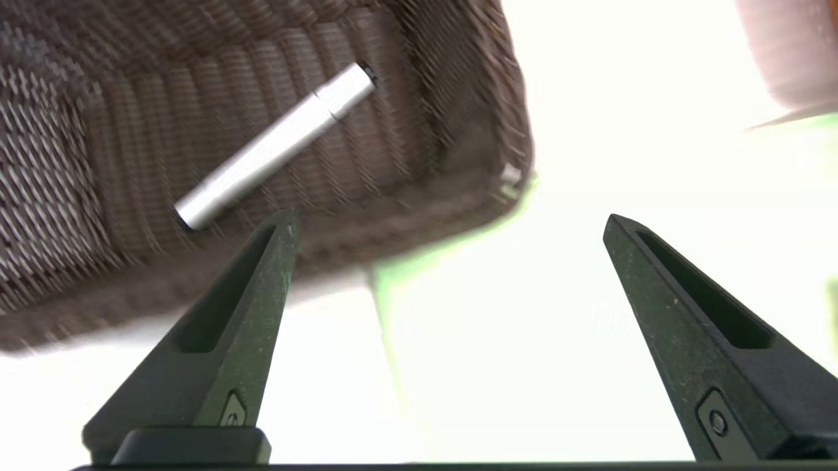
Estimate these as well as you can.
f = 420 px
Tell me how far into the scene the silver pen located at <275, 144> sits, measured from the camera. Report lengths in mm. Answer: about 274 millimetres
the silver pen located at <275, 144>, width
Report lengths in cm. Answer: about 2.5 centimetres
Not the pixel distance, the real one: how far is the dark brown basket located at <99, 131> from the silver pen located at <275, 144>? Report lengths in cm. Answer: about 12.9 centimetres
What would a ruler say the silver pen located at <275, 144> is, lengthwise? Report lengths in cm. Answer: about 15.9 centimetres
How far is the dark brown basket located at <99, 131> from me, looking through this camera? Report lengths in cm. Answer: about 28.9 centimetres
